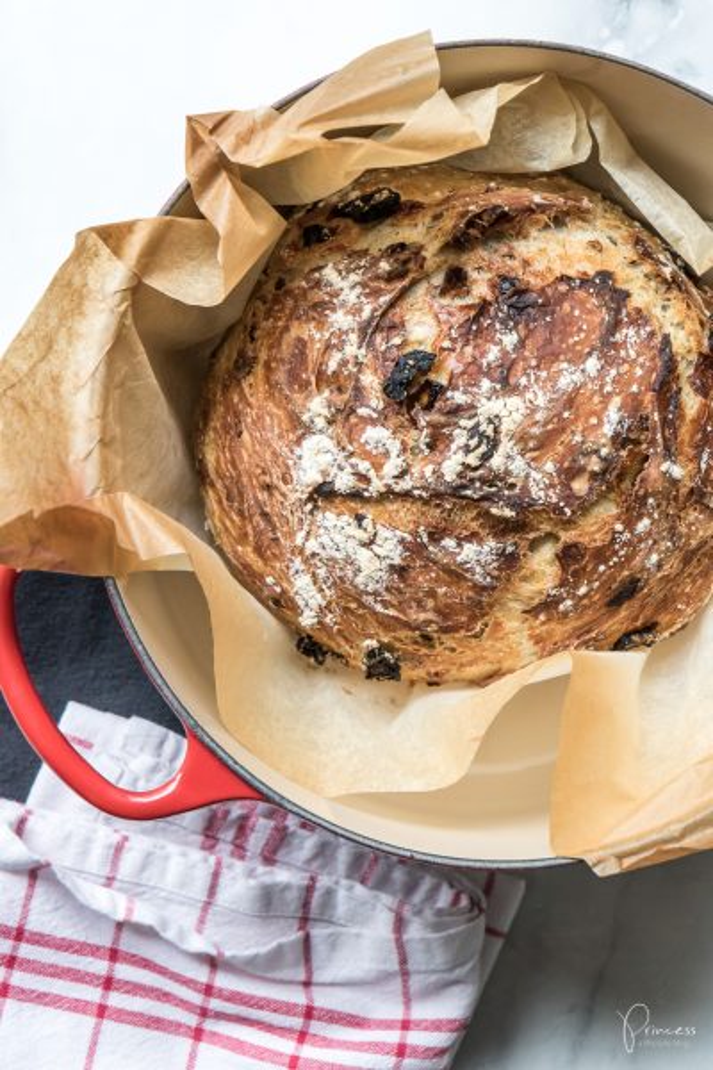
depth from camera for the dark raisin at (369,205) Looking through the camera, the dark raisin at (369,205) is about 25.3 in away.
